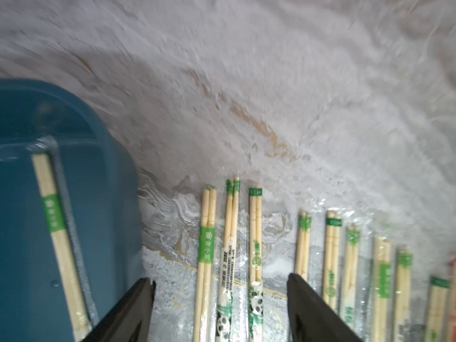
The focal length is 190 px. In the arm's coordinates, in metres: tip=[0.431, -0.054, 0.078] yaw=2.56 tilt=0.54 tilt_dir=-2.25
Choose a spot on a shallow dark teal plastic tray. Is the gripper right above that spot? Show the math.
Shallow dark teal plastic tray: pixel (8, 303)
Where the gripper would land: (214, 246)
Gap right in the image ≈ -0.162 m
Gap up in the image ≈ -0.039 m
Image right, in the arm's axes = (cos(yaw), sin(yaw)) = (cos(2.56), sin(2.56)) = (-0.836, 0.549)
Image up, in the arm's axes = (-sin(yaw), cos(yaw)) = (-0.549, -0.836)
Move = gap right * image right + gap up * image up = -0.162 * (-0.836, 0.549) + (-0.039) * (-0.549, -0.836) = (0.157, -0.056) m
New position = tip + move = (0.431, -0.054) + (0.157, -0.056) = (0.588, -0.110) m
Length of the move = sqrt(0.157^2 + (-0.056)^2) = 0.167 m
Lined up (within 0.02 m)? 0.167 >= 0.02, so no
